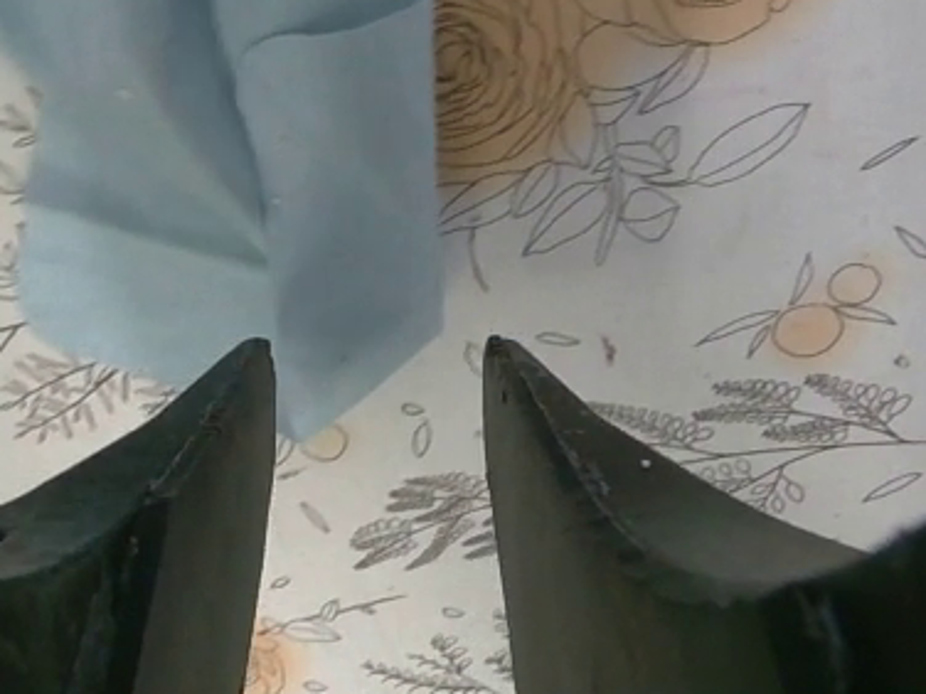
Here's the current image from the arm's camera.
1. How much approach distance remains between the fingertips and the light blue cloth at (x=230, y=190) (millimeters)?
29
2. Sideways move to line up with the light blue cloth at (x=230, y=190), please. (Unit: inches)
0.9 left
